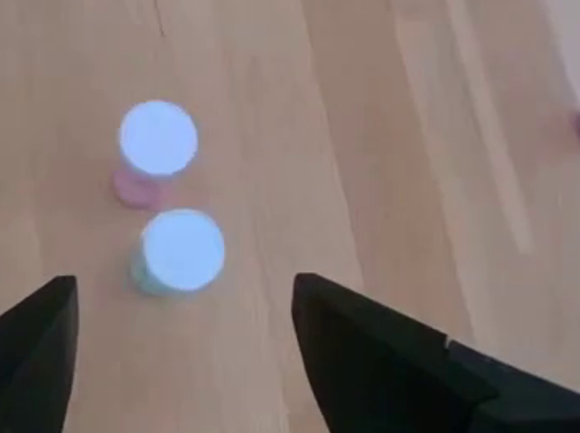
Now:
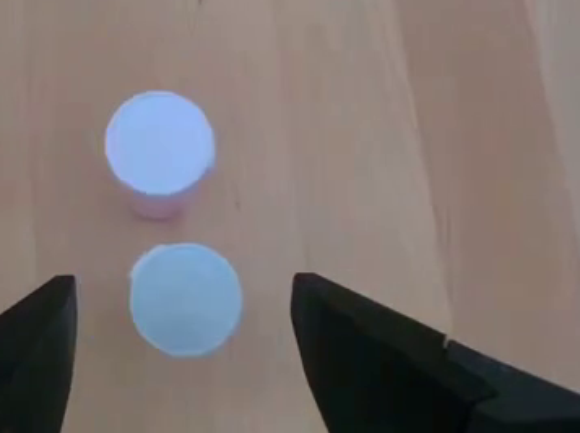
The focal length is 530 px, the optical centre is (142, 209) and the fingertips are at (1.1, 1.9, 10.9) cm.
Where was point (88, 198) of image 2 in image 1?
[80, 194]
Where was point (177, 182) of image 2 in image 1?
[173, 167]
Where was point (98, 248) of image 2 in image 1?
[90, 236]
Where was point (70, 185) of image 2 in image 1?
[65, 183]
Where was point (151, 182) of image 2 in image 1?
[157, 167]
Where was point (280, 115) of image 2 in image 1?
[230, 125]
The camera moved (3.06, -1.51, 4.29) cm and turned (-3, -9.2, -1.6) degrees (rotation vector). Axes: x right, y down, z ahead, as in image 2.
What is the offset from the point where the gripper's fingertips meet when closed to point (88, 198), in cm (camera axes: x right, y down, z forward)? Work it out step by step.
Same point in image 1: (80, 194)
Lens distortion: small
With the camera's turn undone = (80, 194) rotated by (3, 9.2, 1.6) degrees = (166, 166)
Shift in x = 166 - 88 = 78 px
Pixels from centre = 166 - 142 = 24 px
Depth = (focal length * move right - pixels from centre * move ahead) / shift = (530 * 3.06 - 24 * 4.29) / 78 = (1621.8 - 102.96) / 78 = 1518.84 / 78 = 19.5 cm
Right of the camera = (x - centre x) * depth / focal length = (88 - 142) * 19.5 / 530 = -2.0 cm
Down from the camera = (y - centre y) * depth / focal length = (198 - 209) * 19.5 / 530 = -0.4 cm
From the fingertips = (right, down, depth) - fingertips = (-2.0, -0.4, 19.5) - (1.1, 1.9, 10.9) = (-3.1, -2.3, 8.6) cm
Between the fingers? no
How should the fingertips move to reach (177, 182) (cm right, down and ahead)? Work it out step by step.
Same point in image 1: (173, 167)
Lens distortion: small
With the camera's turn undone = (173, 167) rotated by (3, 9.2, 1.6) degrees = (262, 140)
Shift in x = 262 - 177 = 85 px
Pixels from centre = 262 - 142 = 120 px
Depth = (focal length * move right - pixels from centre * move ahead) / shift = (530 * 3.06 - 120 * 4.29) / 85 = (1621.8 - 514.8) / 85 = 1107 / 85 = 13.0 cm
Right of the camera = (x - centre x) * depth / focal length = (177 - 142) * 13.0 / 530 = 0.9 cm
Down from the camera = (y - centre y) * depth / focal length = (182 - 209) * 13.0 / 530 = -0.7 cm
From the fingertips = (right, down, depth) - fingertips = (0.9, -0.7, 13.0) - (1.1, 1.9, 10.9) = (-0.2, -2.6, 2.1) cm
Between the fingers? no
